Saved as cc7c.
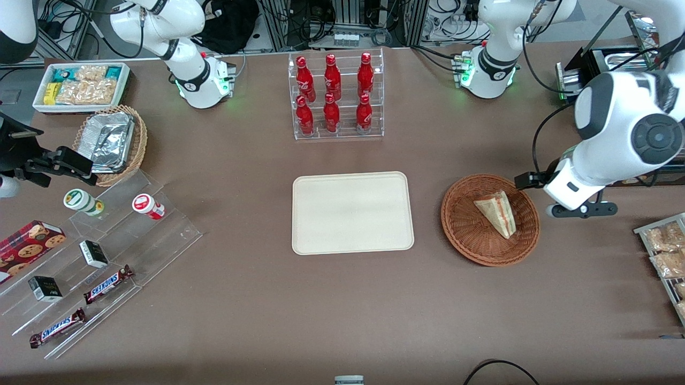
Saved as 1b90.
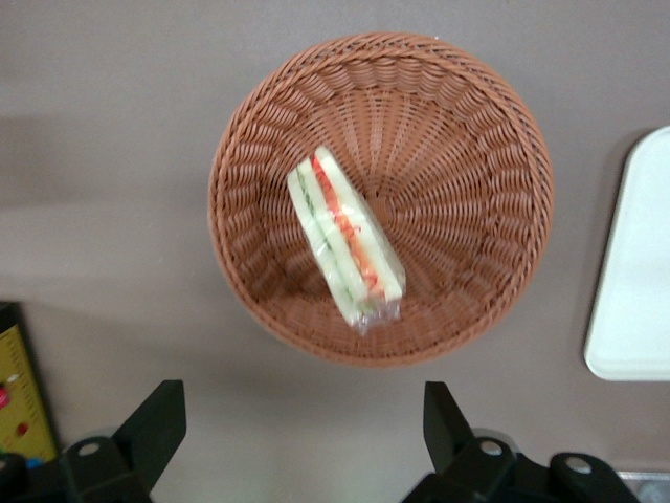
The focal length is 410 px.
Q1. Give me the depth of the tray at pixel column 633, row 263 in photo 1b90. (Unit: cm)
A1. 40.6 cm

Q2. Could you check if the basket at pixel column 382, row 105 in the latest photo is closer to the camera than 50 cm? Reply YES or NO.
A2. YES

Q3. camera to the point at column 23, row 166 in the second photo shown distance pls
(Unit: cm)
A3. 39.9 cm

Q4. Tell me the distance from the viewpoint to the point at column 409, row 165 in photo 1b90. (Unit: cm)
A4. 36.6 cm

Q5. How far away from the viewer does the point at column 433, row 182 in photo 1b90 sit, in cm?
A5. 37.2 cm

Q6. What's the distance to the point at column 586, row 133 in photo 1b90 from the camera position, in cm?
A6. 36.7 cm

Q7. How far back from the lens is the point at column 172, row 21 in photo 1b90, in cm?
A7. 35.0 cm

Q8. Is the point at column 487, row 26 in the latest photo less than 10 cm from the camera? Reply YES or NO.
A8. NO

